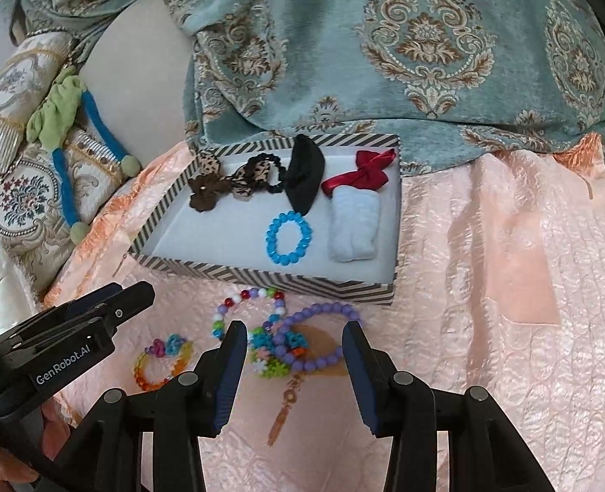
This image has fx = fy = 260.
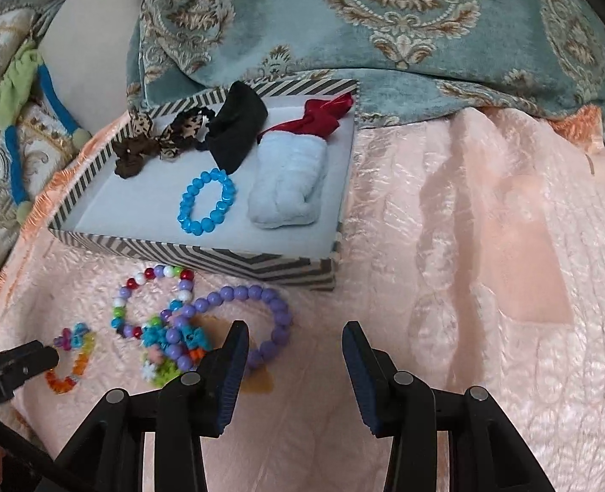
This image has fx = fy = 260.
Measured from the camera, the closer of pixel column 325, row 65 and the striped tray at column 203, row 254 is the striped tray at column 203, row 254.
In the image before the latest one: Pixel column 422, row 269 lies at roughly 22.0 centimeters from the camera.
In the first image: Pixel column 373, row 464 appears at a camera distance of 12.7 centimeters.
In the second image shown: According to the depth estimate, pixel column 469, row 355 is 10.1 centimeters from the camera.
